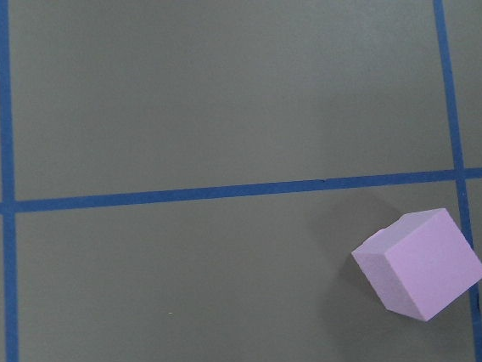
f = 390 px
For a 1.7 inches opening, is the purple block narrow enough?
nope

